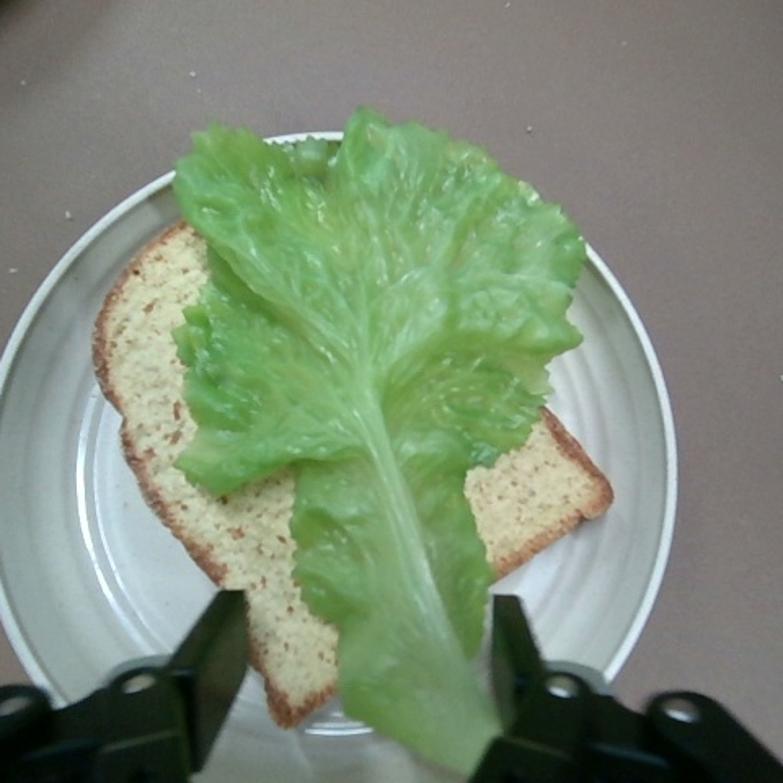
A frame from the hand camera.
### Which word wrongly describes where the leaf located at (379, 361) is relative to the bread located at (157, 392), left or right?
left

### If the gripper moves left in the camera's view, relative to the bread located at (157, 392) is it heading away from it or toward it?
toward it

